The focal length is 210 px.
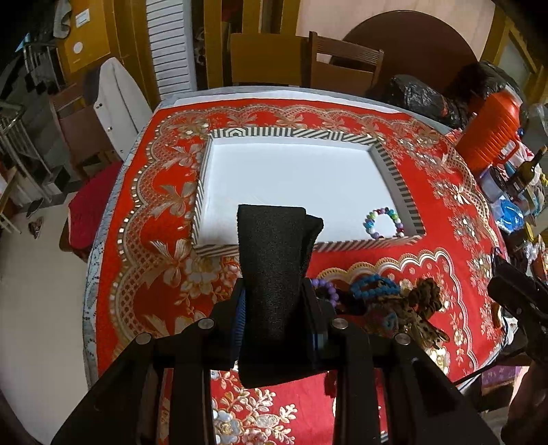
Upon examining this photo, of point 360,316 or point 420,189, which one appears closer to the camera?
point 360,316

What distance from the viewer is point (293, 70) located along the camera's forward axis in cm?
78.4

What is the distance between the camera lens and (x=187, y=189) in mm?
307

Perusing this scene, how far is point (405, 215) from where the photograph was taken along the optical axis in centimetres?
30.2

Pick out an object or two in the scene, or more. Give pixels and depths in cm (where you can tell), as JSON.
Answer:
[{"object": "multicoloured bead bracelet", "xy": [383, 223]}, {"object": "purple bead bracelet", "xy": [325, 291]}, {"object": "blue bead bracelet", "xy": [374, 286]}, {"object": "brown scrunchie", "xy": [423, 301], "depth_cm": 22.6}]

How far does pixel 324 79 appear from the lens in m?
0.77

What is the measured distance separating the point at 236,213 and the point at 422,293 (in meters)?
0.29

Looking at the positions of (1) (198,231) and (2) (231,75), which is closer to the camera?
(1) (198,231)

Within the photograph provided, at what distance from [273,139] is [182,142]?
0.602ft

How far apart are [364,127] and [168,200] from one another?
47.7cm

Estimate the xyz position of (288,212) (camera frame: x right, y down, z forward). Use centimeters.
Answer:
(0.9, -1.0, 12.5)

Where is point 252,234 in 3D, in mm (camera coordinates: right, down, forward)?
(-12, 2, 116)

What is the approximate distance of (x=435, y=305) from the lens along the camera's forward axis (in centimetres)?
21.9

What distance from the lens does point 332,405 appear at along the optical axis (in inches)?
6.86

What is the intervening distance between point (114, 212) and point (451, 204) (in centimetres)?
68.0

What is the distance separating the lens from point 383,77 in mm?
735

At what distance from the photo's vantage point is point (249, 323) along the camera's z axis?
0.10 metres

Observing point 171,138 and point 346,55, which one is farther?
point 346,55
